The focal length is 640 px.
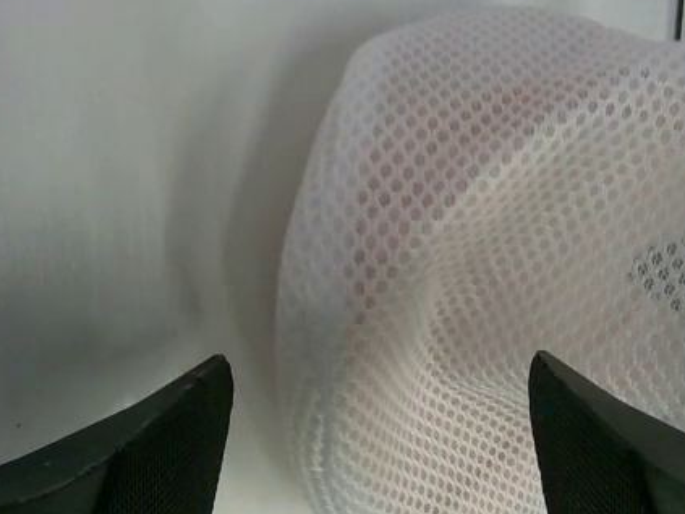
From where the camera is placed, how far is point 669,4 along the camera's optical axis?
0.503 metres

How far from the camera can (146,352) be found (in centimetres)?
15.1

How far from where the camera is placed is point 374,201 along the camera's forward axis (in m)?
0.151

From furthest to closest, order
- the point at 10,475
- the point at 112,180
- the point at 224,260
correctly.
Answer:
the point at 224,260
the point at 112,180
the point at 10,475

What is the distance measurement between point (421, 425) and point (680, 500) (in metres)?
0.101

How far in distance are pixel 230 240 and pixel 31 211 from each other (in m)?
0.051

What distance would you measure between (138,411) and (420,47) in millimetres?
114

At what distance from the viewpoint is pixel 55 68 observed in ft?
0.426

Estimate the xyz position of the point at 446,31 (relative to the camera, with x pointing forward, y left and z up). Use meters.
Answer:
(0.172, -0.028, 0.060)

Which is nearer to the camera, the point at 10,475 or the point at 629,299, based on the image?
the point at 10,475

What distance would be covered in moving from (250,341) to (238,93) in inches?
2.59

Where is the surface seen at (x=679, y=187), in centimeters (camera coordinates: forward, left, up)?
(15.0, -8.2, 1.7)

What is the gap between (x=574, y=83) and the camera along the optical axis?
0.513 feet

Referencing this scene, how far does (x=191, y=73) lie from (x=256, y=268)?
0.052 metres

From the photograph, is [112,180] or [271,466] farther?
[271,466]

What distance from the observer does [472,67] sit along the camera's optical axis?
0.163m

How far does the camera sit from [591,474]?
99 mm

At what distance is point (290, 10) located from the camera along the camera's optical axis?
0.585 feet

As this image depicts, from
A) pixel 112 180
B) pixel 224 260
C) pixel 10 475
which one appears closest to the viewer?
pixel 10 475

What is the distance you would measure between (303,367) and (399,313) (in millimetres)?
27

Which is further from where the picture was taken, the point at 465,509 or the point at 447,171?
the point at 465,509

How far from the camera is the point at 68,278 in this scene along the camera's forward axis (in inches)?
5.30

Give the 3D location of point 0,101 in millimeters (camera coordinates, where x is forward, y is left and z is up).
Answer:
(122, 63, 29)
